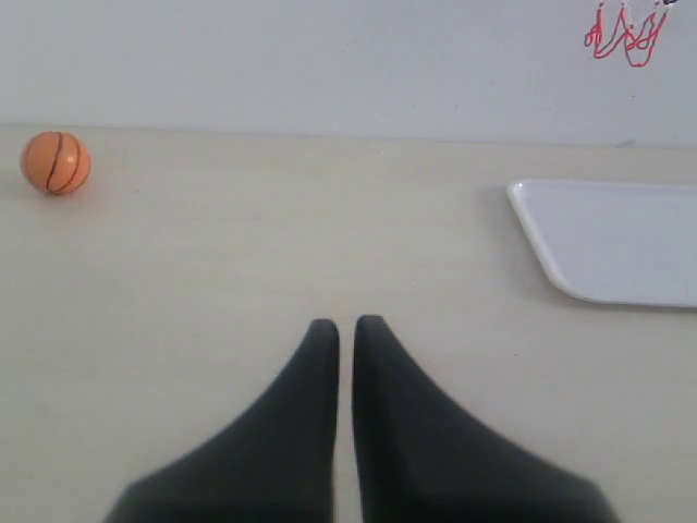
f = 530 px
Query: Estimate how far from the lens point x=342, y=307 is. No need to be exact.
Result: Roughly 16 inches from the viewpoint.
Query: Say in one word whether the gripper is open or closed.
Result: Closed
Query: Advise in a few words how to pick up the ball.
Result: Grip gently around its middle so it doesn't roll.
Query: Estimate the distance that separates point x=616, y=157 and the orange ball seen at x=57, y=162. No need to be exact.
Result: Looks like 25 inches.
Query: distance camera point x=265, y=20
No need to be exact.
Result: Around 24 inches.
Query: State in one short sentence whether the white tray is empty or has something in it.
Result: The visible part of the white tray is empty.
